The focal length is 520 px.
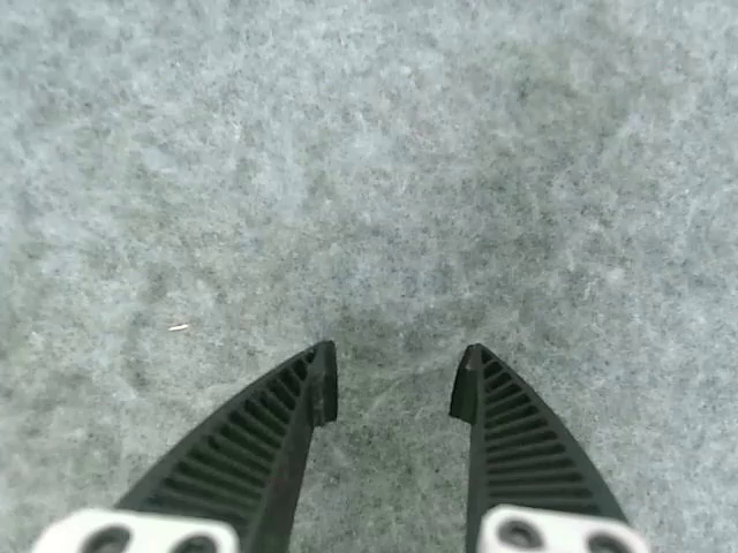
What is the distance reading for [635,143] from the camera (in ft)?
0.498

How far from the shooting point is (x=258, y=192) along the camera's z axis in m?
0.136

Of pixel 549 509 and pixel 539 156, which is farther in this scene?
pixel 539 156

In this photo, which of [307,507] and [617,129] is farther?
[617,129]

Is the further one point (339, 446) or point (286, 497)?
point (339, 446)

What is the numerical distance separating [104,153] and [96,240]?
22 millimetres

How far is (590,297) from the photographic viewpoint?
14.6cm

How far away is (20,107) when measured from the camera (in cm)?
13.0

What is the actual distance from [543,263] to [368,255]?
49 mm

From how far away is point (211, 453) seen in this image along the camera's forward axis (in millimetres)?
90

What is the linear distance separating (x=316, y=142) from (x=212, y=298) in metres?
0.050

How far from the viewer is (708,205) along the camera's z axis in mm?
153

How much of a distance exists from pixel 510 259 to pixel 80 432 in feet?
0.385

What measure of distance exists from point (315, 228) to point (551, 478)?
0.270ft

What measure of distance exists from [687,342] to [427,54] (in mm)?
110

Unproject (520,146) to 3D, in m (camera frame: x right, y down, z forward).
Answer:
(0.040, -0.037, 0.147)

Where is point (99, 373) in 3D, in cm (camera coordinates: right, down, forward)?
(-6.8, 2.4, 12.7)

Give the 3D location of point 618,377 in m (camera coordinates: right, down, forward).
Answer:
(0.066, 0.028, 0.145)

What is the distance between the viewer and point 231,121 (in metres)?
0.137

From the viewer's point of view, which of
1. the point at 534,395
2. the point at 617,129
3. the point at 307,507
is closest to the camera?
the point at 534,395

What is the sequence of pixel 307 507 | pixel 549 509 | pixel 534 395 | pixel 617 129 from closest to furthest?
1. pixel 549 509
2. pixel 534 395
3. pixel 307 507
4. pixel 617 129

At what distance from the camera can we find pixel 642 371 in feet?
0.478

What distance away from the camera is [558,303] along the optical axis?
5.68 inches
